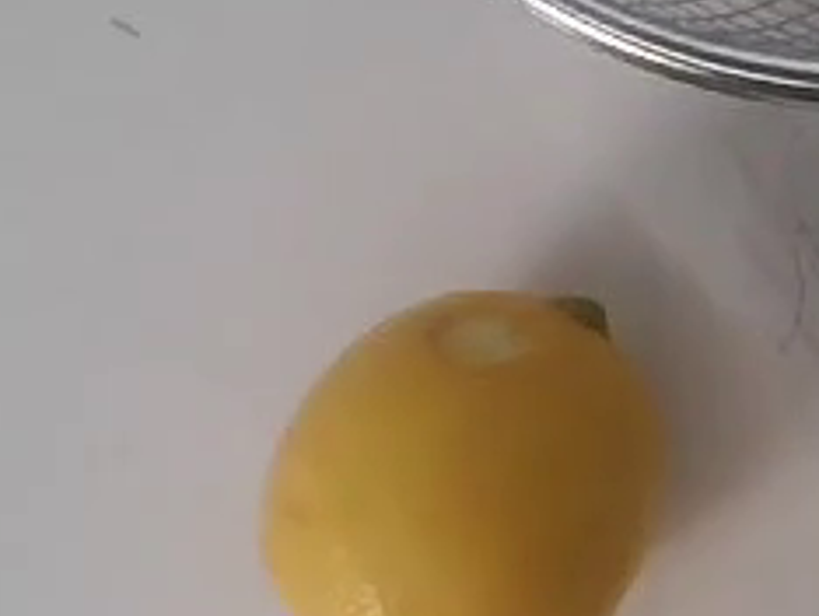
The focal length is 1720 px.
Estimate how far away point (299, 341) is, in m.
0.298
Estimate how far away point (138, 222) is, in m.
0.305
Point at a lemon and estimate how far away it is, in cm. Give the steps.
Location: (463, 505)
Opposite edges: (275, 580), (662, 426)
Apparent size = √((662 - 275)² + (580 - 426)²) = 417 px
Physical size ≈ 6.0 cm
Distance = focal length × physical size / apparent size = 1720 × 6.0 / 417 = 24.7 cm
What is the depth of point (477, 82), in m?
0.297
